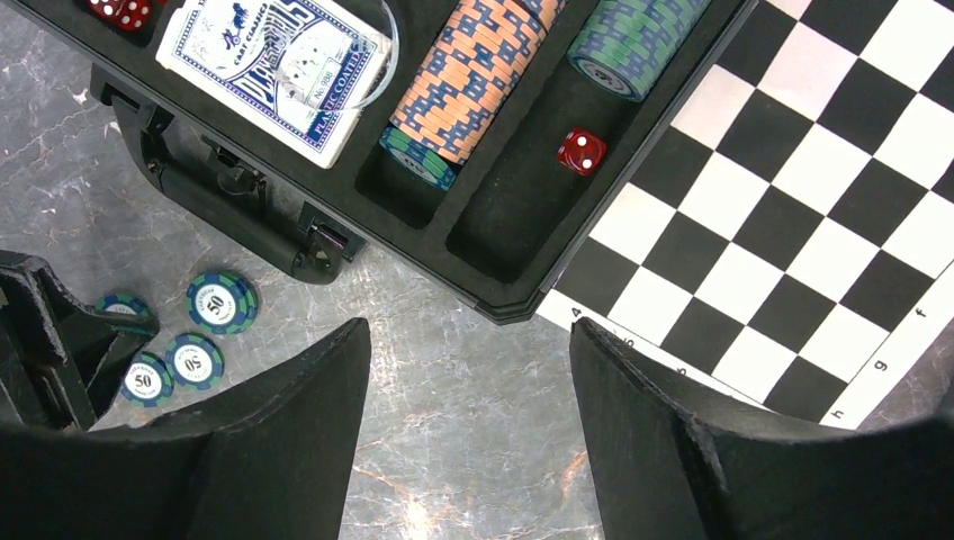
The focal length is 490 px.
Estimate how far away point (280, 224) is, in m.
0.286
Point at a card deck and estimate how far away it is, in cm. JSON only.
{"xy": [281, 62], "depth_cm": 21.3}
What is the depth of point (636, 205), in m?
0.278
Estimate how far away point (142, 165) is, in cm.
26.9
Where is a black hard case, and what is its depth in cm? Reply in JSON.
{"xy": [506, 203], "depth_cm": 25.3}
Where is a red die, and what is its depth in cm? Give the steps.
Location: (582, 151)
Edges: (563, 140), (600, 162)
Span in pixels = sqrt((600 - 563)^2 + (162 - 140)^2) = 43 px
Actual span: about 2.0 cm
Depth = focal length * actual span / span in pixels = 490 * 2.0 / 43 = 22.8 cm
